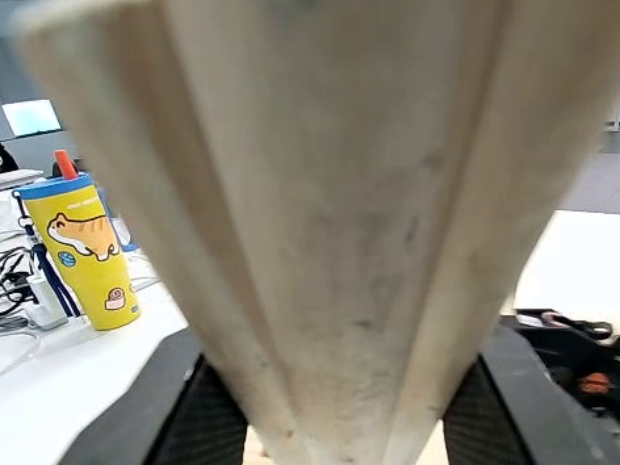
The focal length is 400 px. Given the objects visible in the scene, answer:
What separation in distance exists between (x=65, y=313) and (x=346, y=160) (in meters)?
0.689

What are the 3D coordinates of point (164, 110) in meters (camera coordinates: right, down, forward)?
(-0.014, -0.012, 0.042)

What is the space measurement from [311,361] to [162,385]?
0.024 metres

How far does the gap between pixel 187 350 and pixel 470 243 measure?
0.164ft

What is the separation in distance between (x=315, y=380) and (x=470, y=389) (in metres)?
0.027

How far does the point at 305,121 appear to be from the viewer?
40 mm

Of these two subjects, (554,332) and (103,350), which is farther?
(103,350)

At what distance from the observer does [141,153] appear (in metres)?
0.045

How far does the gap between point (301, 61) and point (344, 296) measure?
28mm

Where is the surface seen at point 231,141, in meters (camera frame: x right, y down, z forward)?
(-0.008, -0.009, 0.043)

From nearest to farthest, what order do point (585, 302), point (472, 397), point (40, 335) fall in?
point (472, 397) < point (585, 302) < point (40, 335)

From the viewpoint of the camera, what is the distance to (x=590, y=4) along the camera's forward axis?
0.036 meters

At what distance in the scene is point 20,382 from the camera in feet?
1.608

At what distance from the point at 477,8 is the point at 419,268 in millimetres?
28

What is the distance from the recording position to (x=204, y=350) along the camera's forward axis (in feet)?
0.208

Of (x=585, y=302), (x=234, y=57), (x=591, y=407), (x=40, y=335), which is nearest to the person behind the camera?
(x=234, y=57)

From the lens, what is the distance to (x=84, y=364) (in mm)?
504

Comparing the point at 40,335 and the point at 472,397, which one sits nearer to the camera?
the point at 472,397

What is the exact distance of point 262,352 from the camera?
61 mm

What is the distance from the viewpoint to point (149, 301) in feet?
2.151

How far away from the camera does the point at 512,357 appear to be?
2.45 inches

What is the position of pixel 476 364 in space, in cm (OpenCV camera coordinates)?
(2.8, 2.2, 6.3)

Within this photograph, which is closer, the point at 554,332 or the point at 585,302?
the point at 554,332
